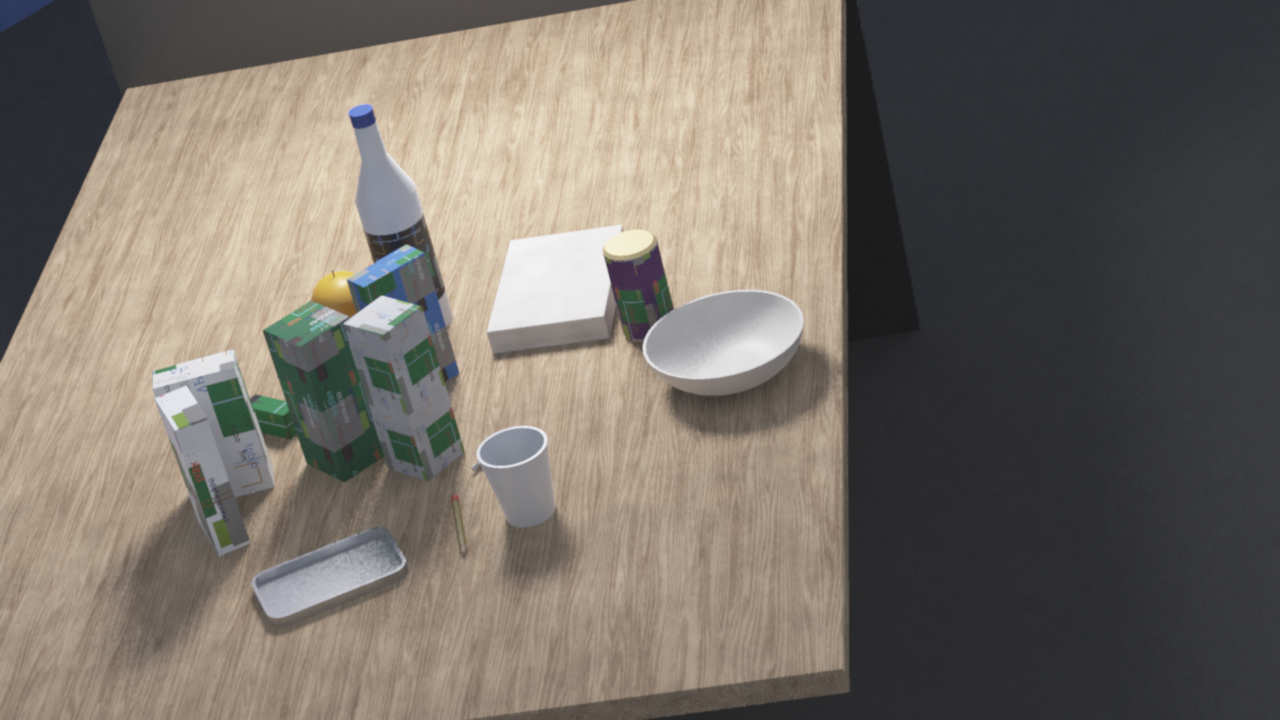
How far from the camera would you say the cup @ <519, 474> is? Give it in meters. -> The camera is 3.11 m from the cup @ <519, 474>.
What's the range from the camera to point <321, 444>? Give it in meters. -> It's roughly 3.31 m from the lens.
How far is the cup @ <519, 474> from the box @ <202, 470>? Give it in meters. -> I get 0.36 m.
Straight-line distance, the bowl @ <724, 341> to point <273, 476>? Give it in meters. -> They're about 0.55 m apart.
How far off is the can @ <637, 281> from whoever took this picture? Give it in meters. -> It's about 3.39 m away.
